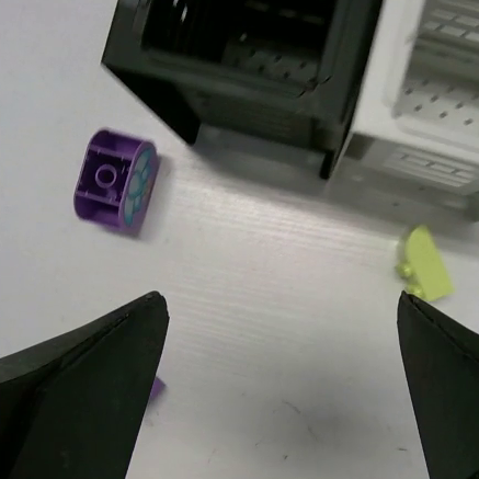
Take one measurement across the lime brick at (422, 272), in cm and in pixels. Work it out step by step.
True size ≈ 4.6 cm
Edge pixels: (406, 234), (435, 300)
Size in pixels = √((435 - 406)² + (300 - 234)²) = 72 px
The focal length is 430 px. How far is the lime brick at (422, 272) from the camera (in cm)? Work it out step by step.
Distance = focal length · true size / size in pixels = 430 · 4.6 / 72 = 27.5 cm
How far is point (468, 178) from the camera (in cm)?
22.1
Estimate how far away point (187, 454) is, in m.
0.31
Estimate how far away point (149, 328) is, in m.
0.13
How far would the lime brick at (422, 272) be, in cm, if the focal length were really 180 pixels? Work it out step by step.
Distance = focal length · true size / size in pixels = 180 · 4.6 / 72 = 11.5 cm
